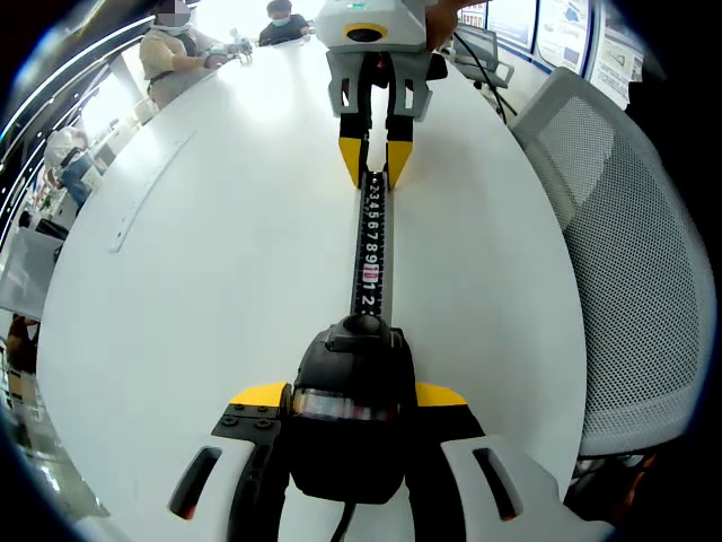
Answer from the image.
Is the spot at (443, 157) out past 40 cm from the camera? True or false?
false
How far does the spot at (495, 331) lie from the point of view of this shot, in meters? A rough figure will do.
Its depth is about 0.16 m.
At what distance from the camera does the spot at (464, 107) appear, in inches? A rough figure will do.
Its depth is about 12 in.
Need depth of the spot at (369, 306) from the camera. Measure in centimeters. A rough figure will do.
Roughly 16 cm from the viewpoint.
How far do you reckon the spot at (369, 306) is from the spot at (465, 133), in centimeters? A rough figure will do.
The distance is about 28 cm.
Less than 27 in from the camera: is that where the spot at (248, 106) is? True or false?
true
